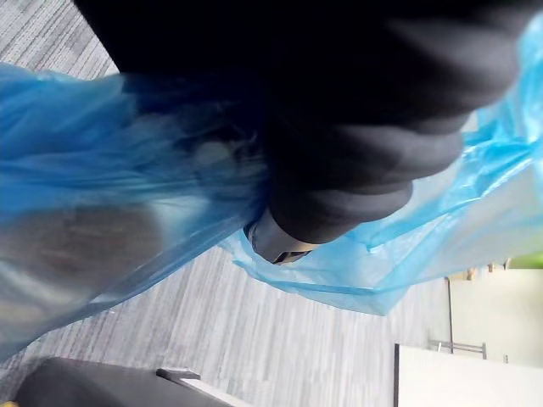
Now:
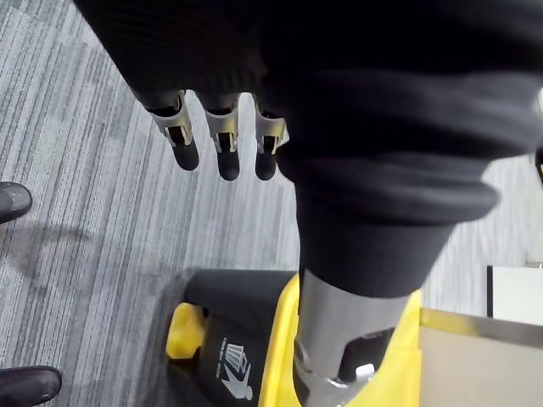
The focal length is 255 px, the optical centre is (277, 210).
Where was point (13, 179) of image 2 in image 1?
out of view
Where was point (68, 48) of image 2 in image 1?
out of view
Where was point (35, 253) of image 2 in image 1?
out of view
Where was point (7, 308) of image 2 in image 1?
out of view
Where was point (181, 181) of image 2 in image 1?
hidden
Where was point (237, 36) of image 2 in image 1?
on the gripper
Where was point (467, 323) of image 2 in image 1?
out of view
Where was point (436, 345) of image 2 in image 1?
out of view
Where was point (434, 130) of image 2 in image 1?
on the gripper
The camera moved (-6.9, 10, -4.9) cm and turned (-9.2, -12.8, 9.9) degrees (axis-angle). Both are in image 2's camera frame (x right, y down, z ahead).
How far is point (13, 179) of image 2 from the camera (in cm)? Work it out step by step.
In image 1: out of view, so can't triangulate
Depth by eye ≈ 45.0 cm
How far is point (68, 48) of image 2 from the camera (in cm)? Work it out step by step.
In image 1: out of view, so can't triangulate
Depth by eye ≈ 51.2 cm
